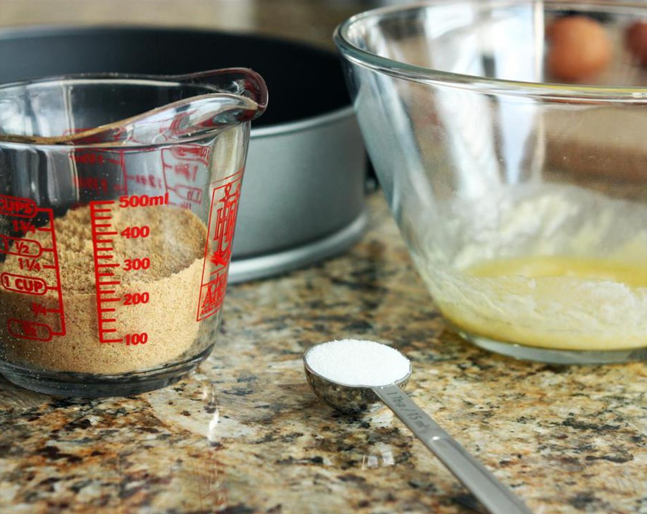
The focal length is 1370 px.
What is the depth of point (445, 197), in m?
0.789
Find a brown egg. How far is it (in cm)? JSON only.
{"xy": [577, 48], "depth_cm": 93.9}
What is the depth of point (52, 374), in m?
0.711
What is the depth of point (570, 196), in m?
0.823
